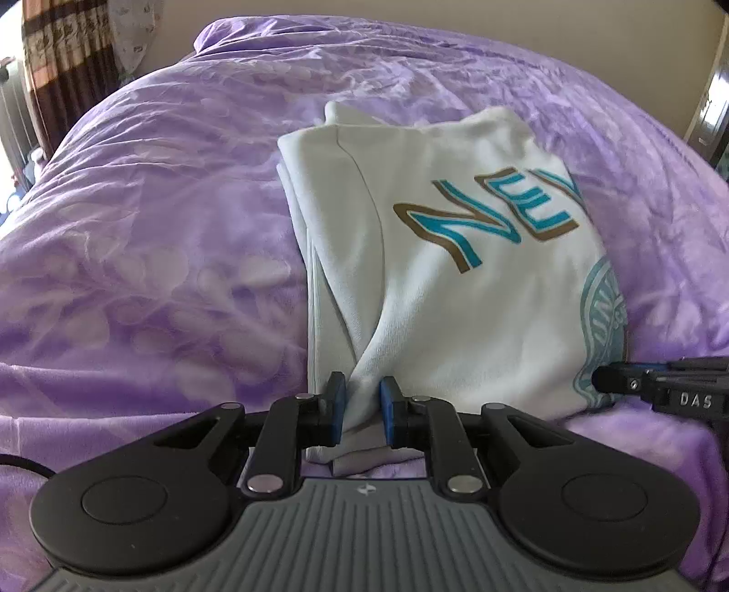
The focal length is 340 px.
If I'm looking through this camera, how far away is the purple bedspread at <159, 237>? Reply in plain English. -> The distance from the camera to the purple bedspread at <159, 237> is 0.192 m.
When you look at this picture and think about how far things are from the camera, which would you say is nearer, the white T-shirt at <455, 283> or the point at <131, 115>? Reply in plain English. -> Of the point at <131, 115> and the white T-shirt at <455, 283>, the one nearer the lens is the white T-shirt at <455, 283>.
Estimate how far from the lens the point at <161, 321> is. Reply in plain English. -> The range from the camera to the point at <161, 321> is 0.150 m.
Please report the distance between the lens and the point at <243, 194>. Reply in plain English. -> The camera sees the point at <243, 194> at a depth of 0.232 m.
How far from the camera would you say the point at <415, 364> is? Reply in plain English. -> The camera is separated from the point at <415, 364> by 0.150 m.
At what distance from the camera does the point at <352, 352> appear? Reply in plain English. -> Relative to the camera, the point at <352, 352> sits at a depth of 0.156 m.
